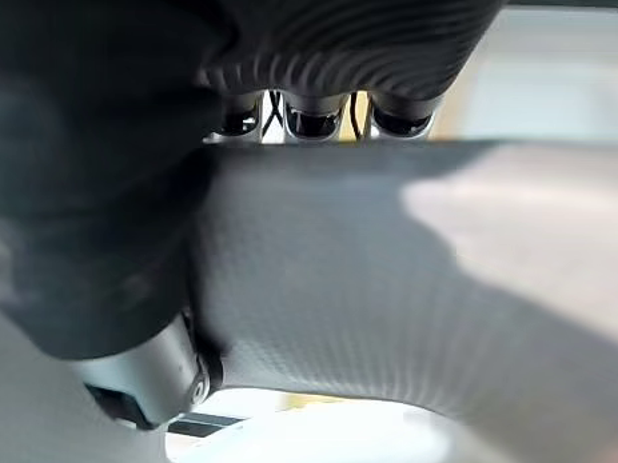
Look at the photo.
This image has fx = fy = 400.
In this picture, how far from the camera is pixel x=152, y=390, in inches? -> 2.9 in
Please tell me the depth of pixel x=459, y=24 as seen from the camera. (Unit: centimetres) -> 6.6 cm
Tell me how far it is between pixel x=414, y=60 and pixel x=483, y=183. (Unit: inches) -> 1.0 in
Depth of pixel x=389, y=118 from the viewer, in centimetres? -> 11.0 cm
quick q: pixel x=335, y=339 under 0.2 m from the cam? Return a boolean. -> True
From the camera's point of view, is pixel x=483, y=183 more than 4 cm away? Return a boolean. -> True
